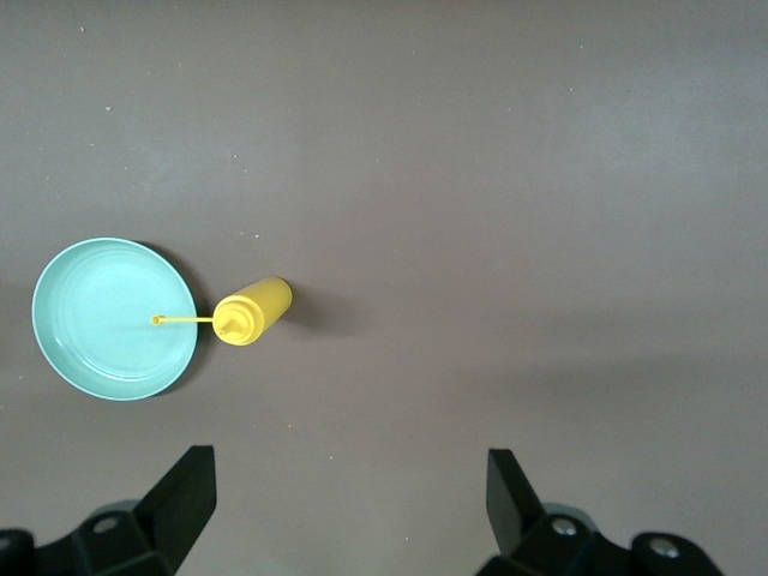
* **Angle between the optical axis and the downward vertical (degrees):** 9
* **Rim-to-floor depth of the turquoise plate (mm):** 17
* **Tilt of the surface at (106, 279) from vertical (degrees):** 88
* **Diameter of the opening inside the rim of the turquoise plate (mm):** 185
